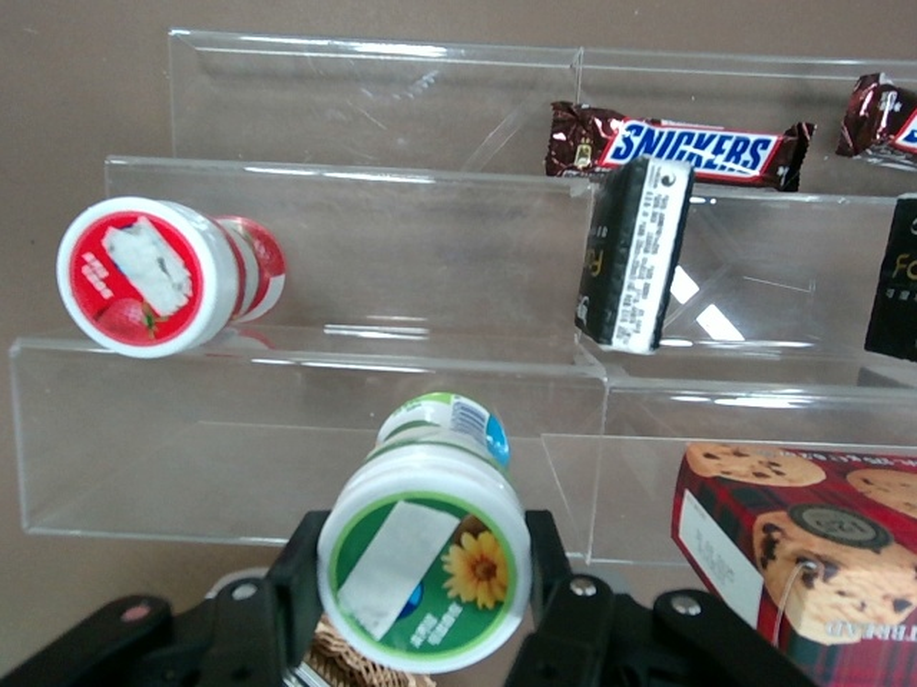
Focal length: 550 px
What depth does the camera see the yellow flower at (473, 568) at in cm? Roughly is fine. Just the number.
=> 13
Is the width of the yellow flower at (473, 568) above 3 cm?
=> No.
